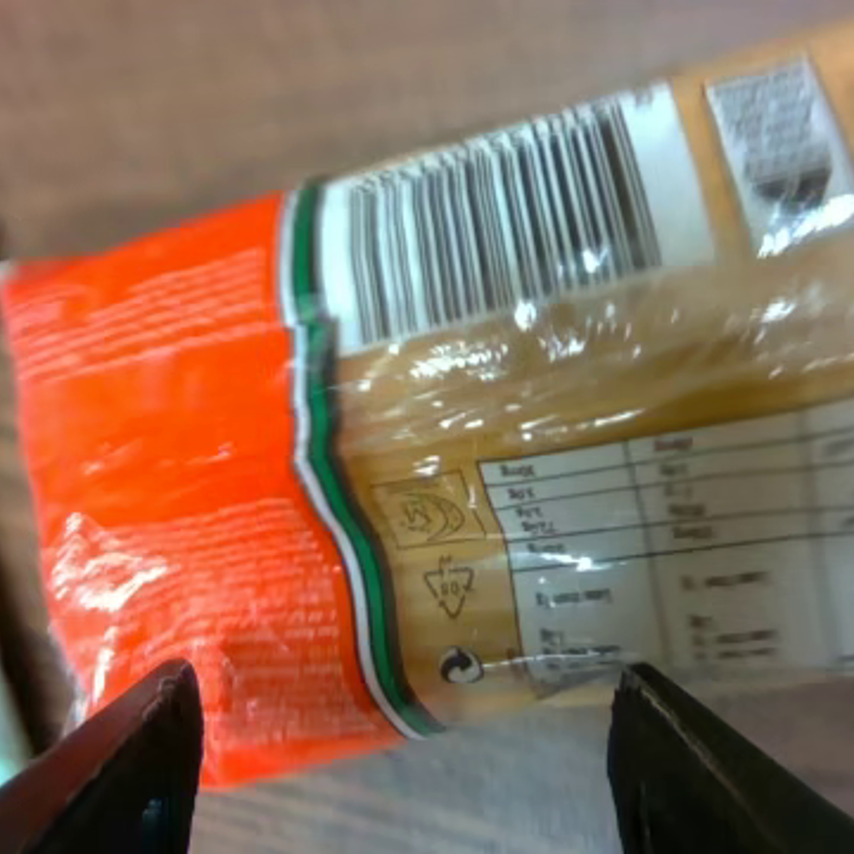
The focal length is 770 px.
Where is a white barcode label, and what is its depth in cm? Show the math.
Position in the image: (527, 214)
Endpoints: (322, 265), (694, 171)
Size in the image = sqrt((694 - 322)^2 + (265 - 171)^2) = 384 px
Real size: about 4.7 cm
Distance = focal length * real size / size in the image = 770 * 4.7 / 384 = 9.4 cm
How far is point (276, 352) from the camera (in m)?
0.102
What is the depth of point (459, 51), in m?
0.121
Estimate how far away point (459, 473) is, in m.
0.099
